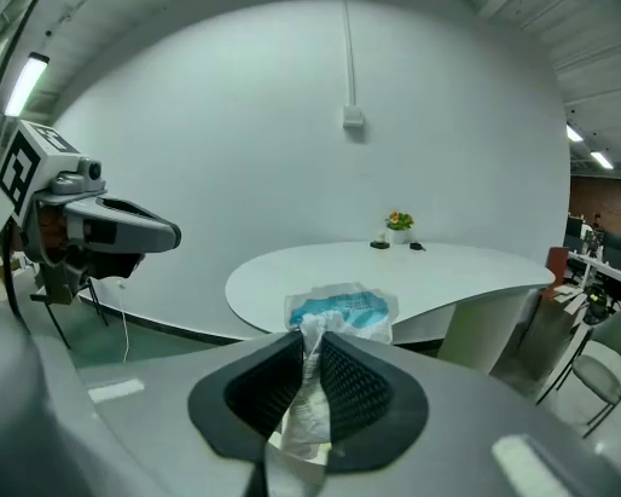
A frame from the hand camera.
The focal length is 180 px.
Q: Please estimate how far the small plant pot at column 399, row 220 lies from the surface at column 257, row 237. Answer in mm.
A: approximately 660 millimetres
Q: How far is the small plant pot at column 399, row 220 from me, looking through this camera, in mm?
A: approximately 727 millimetres
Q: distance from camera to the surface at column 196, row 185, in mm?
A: approximately 838 millimetres
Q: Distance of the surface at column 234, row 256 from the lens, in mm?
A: approximately 922 millimetres
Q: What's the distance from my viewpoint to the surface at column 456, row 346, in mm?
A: approximately 627 millimetres
